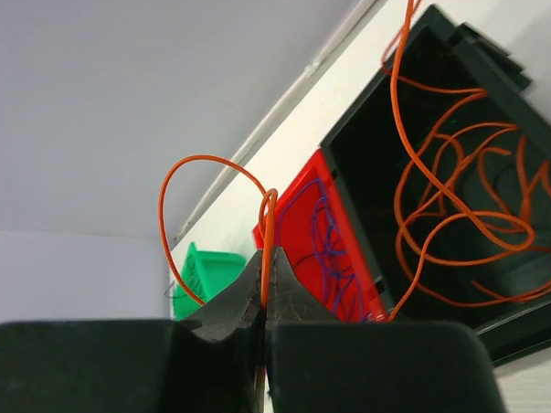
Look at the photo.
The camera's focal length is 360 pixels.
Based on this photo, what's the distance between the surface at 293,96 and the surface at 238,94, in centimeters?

7.8 centimeters

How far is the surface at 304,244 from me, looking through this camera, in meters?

0.344 meters

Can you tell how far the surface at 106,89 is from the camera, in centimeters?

46.5 centimeters

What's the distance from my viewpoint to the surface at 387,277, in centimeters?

21.2 centimeters

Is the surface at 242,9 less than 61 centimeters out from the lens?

Yep

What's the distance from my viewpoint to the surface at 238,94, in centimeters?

50.8 centimeters

